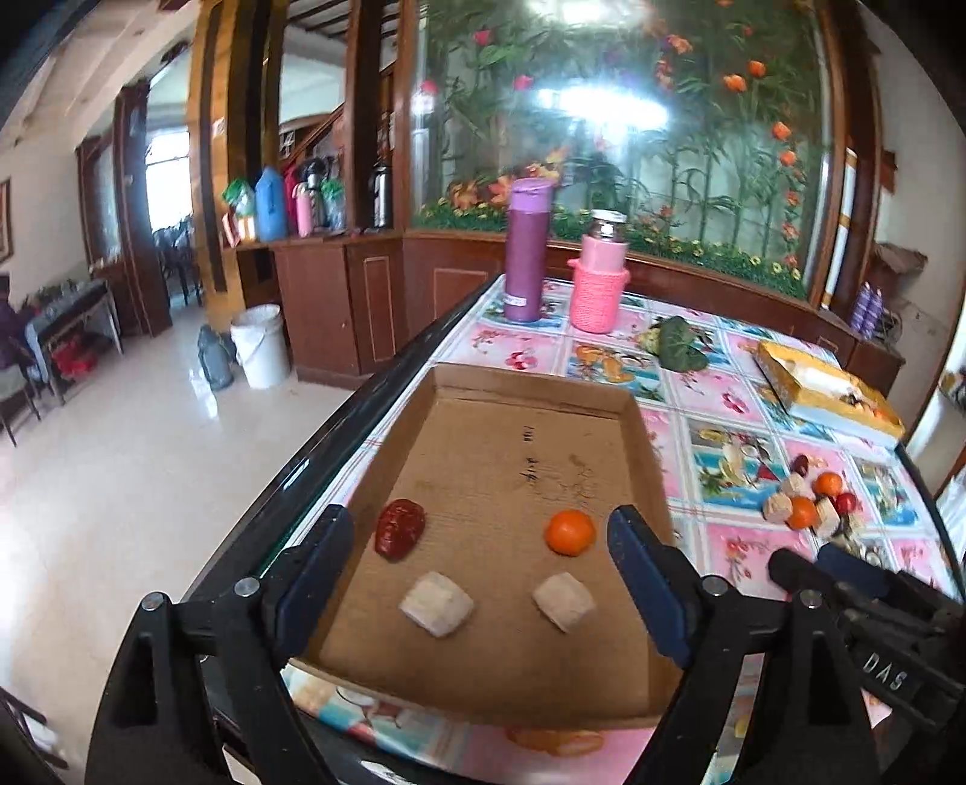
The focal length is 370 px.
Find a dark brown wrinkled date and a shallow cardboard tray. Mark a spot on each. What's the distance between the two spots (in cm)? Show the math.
Dark brown wrinkled date: at (400, 524), depth ≈ 23.0 cm
Shallow cardboard tray: at (494, 451), depth ≈ 32.0 cm
Gap in the image plane ≈ 7.5 cm
Depth gap = 32.0 − 23.0 = 9.0 cm
Straight-line distance = √(gap in the image plane² + depth gap²) = √(7.5² + 9.0²) = 11.7 cm
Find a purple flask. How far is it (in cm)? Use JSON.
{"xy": [531, 194], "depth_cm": 45.5}
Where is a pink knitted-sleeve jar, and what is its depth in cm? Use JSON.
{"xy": [595, 301], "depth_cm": 51.3}
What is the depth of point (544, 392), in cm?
36.8
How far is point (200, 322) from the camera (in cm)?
252.6
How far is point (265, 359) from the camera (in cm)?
163.8
